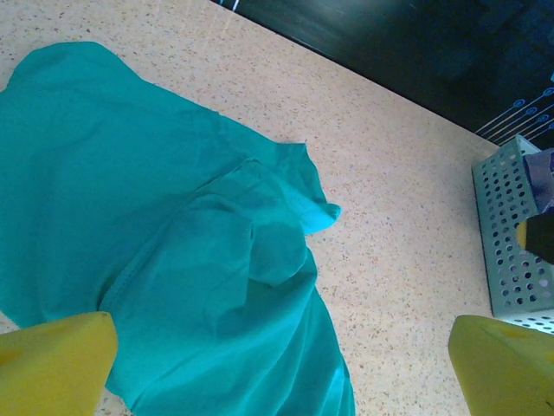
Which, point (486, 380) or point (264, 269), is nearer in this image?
point (486, 380)

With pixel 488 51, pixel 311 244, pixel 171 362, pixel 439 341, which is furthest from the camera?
pixel 488 51

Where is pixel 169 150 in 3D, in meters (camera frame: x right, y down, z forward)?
(-0.093, -0.049, 0.291)

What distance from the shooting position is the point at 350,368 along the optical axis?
0.301m

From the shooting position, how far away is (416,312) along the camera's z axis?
37.0cm

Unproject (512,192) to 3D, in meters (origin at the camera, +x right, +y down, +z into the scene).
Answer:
(0.337, -0.021, 0.478)

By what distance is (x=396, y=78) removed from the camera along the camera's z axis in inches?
21.38

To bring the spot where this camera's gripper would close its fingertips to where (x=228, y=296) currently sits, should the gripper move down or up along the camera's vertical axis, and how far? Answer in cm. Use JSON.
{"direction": "down", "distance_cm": 2.2}

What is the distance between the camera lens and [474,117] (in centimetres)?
61.3

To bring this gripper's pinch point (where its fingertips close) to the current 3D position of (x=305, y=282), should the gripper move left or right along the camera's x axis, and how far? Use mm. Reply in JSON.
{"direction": "right", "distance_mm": 21}

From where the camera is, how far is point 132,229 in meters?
0.231

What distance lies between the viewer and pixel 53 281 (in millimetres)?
200

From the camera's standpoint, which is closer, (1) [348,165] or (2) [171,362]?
(2) [171,362]

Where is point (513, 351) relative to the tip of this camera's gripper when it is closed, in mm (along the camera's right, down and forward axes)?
(48, -4, -24)

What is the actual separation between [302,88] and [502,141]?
472 millimetres

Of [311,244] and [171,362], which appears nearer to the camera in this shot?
[171,362]

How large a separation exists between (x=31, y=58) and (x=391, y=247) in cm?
39.5

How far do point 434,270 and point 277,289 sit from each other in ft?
0.861

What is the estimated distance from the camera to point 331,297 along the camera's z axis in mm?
326

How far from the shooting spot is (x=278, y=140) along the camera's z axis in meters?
0.383

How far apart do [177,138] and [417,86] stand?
43.2cm

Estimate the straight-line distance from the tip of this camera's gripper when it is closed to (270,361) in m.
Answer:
0.136

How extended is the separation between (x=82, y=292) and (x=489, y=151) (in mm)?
704

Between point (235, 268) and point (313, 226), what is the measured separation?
0.418 feet

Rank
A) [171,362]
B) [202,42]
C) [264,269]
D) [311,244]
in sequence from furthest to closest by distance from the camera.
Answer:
1. [202,42]
2. [311,244]
3. [264,269]
4. [171,362]

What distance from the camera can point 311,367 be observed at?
0.822 feet

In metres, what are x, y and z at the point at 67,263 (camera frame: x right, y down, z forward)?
(-0.130, 0.035, 0.207)
